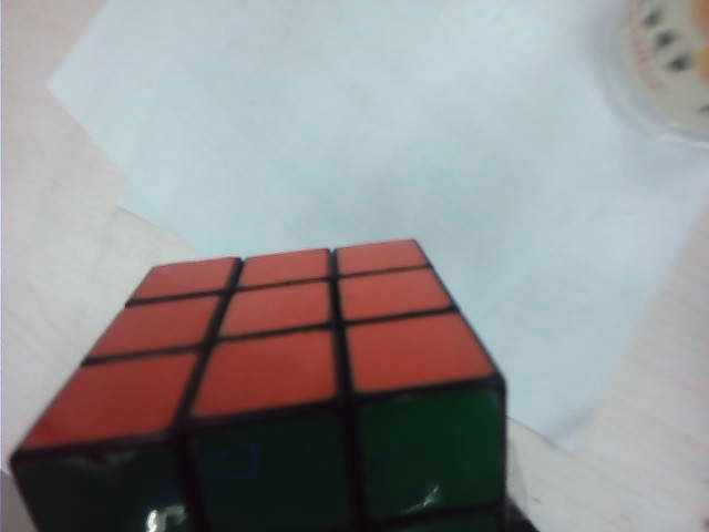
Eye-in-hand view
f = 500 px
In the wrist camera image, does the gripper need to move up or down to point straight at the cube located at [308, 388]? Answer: Go up to aim at the cube located at [308, 388].
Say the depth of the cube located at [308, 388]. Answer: The camera is 67 mm from the cube located at [308, 388].
